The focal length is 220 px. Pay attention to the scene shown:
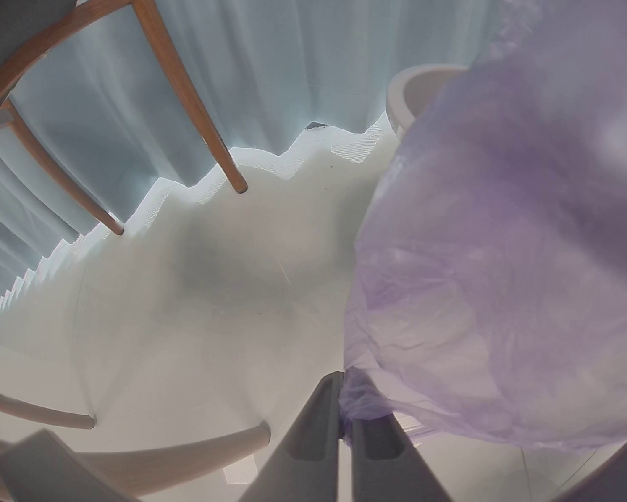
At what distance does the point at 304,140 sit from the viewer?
533mm

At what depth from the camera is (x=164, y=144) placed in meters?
0.39

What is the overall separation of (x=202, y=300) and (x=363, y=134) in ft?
1.70

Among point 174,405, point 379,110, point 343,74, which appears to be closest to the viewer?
point 174,405

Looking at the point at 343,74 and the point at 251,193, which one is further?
the point at 251,193

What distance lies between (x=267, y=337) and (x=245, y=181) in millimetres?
351

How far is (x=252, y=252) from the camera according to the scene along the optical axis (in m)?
0.38

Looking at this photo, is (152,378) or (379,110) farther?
(379,110)

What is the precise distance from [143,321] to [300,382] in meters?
0.33

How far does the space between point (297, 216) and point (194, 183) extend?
27.3 centimetres

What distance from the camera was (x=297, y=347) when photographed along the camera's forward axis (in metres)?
0.29

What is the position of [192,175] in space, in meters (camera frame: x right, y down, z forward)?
(-0.275, -0.170, 0.453)

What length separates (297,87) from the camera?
39.3 cm

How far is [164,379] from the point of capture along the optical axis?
296 mm

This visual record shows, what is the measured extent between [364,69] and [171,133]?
388 mm

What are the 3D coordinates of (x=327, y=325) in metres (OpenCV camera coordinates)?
(0.019, 0.106, 0.301)

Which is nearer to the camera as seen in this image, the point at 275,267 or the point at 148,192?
the point at 275,267

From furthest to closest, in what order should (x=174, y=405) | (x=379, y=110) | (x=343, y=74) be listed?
(x=379, y=110) > (x=343, y=74) > (x=174, y=405)

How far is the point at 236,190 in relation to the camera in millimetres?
460

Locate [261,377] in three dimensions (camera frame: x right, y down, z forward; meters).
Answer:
(-0.077, 0.179, 0.280)

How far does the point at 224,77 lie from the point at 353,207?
36.5 cm

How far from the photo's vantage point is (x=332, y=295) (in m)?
0.32

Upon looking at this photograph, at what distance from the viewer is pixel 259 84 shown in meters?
0.33
